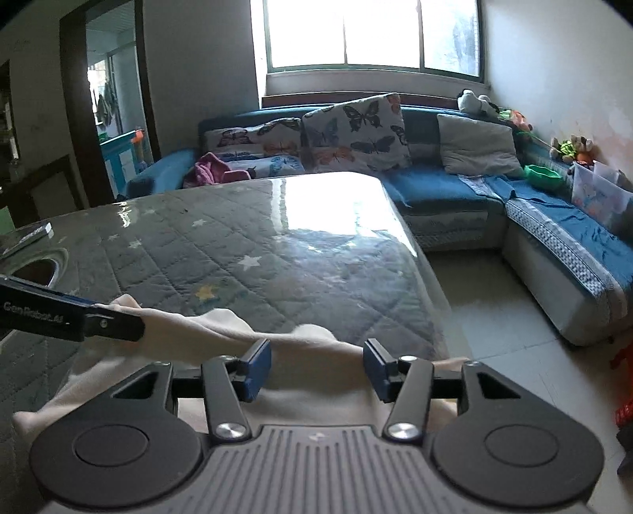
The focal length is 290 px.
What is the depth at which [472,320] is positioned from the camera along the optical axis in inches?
42.88

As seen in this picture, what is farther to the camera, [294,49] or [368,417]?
[294,49]

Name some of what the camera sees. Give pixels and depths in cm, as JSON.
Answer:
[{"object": "garment", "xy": [312, 379], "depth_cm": 14.6}, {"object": "blue sofa", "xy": [435, 189], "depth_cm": 134.5}, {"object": "tiled floor", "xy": [494, 308], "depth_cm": 112.5}]

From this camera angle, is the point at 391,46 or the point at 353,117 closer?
the point at 353,117

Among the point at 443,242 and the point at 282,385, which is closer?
the point at 282,385

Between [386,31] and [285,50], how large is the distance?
3.053 ft

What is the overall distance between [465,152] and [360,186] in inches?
62.69

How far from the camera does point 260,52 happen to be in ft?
5.552

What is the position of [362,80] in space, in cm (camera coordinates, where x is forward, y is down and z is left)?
(207.7, -165.5, -38.5)

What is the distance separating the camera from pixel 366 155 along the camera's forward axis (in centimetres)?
161.4

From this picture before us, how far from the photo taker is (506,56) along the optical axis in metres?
1.615

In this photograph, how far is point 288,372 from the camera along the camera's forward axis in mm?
148

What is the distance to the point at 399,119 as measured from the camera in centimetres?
156.5

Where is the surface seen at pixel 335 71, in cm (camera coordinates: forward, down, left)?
(204.2, -171.2, -15.5)

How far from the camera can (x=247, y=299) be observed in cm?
25.0

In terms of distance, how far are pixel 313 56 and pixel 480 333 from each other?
2491 mm

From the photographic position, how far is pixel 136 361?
162 millimetres

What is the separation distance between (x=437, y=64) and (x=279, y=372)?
3003 millimetres
